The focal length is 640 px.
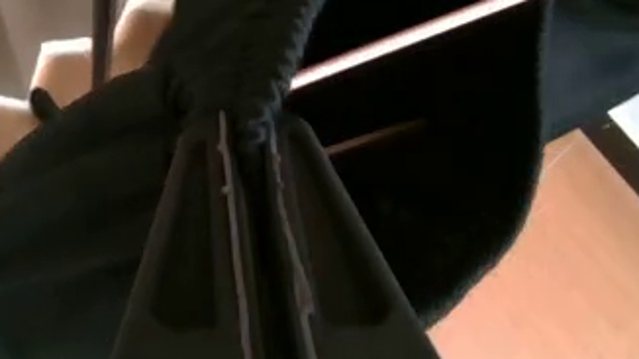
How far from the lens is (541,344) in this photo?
1474 mm

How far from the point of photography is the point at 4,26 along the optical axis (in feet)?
2.956

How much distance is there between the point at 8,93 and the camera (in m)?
1.173

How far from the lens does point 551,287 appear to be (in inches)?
59.92

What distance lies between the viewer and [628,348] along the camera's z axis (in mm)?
1532
